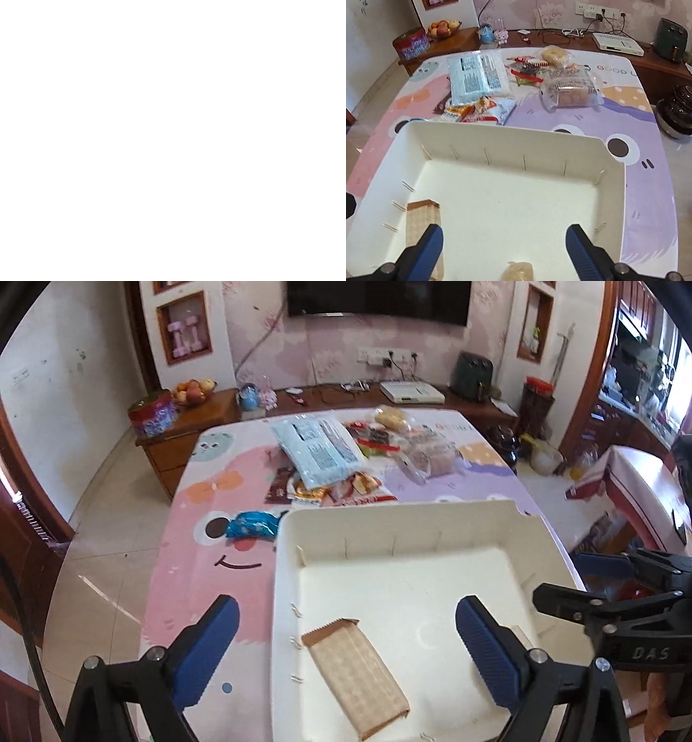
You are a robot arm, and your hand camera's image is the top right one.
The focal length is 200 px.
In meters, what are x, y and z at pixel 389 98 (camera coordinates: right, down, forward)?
(-1.347, -0.504, 1.799)

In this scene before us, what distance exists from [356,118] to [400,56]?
3.882ft

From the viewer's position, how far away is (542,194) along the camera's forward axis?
0.283 m

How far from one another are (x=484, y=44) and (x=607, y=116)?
1.231 metres

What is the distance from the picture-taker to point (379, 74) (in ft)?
6.676

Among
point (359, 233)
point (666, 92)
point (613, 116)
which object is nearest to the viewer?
point (359, 233)

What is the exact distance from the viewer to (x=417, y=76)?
571mm

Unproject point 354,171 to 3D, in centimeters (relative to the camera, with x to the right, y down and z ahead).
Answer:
(-38.6, 5.6, 35.9)

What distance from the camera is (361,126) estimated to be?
1.604 meters

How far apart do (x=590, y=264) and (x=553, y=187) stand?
0.217 m

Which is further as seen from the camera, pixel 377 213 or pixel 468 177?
pixel 468 177

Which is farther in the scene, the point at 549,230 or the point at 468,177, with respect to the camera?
the point at 468,177

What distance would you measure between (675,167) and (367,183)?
1461mm

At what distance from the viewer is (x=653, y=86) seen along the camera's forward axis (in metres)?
1.197

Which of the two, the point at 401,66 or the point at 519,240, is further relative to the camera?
the point at 401,66

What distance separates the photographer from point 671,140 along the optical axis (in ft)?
3.680

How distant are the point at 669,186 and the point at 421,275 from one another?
35.7cm

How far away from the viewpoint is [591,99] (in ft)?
1.223

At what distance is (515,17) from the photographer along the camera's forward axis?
1386 mm

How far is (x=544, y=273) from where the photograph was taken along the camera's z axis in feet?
0.692

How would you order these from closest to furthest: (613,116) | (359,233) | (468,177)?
(359,233) < (468,177) < (613,116)

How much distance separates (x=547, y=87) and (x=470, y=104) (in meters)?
0.156

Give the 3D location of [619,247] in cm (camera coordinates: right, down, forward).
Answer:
(9.5, 9.3, 15.1)
